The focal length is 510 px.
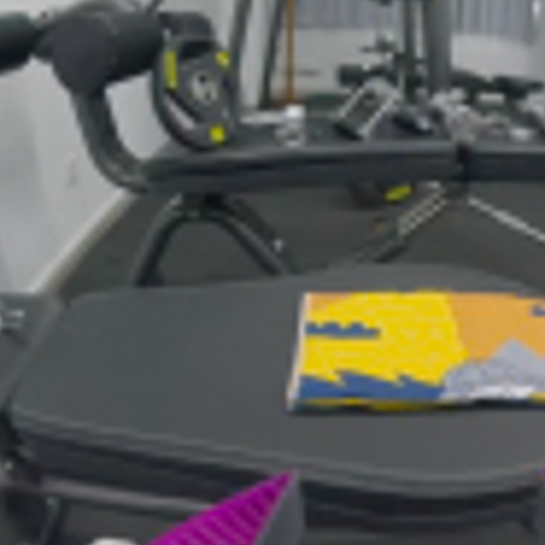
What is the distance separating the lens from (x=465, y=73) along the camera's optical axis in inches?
115.58

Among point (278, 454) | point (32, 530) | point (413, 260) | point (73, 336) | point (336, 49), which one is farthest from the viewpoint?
point (336, 49)

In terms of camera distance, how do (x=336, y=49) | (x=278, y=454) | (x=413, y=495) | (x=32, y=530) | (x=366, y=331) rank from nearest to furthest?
(x=413, y=495) < (x=278, y=454) < (x=366, y=331) < (x=32, y=530) < (x=336, y=49)

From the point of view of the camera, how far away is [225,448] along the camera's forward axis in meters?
0.436

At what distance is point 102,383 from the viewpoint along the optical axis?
1.736 ft

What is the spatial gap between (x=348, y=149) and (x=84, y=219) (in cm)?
142.7

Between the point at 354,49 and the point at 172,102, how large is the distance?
405.4cm

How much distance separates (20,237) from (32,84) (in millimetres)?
508

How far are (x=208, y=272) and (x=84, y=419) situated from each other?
142.0 centimetres

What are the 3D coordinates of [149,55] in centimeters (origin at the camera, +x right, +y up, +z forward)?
(-26.2, 40.9, 91.4)

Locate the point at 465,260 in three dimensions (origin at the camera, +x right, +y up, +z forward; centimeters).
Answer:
(70.9, 4.6, 180.5)

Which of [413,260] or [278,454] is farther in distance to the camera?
[413,260]

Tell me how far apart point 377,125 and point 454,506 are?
851 mm

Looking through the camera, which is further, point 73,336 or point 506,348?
point 73,336

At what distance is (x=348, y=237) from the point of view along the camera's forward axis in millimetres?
2059

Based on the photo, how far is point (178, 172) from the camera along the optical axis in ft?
3.400

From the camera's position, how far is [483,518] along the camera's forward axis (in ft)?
1.319

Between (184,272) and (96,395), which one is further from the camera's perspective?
(184,272)

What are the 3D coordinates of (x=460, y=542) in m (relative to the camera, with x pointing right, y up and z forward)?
(0.336, -0.534, 0.859)

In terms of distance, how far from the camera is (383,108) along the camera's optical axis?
105.5 centimetres

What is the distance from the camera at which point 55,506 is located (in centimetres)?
92.4

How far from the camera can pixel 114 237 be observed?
2151mm

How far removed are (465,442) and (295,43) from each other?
15.664 ft
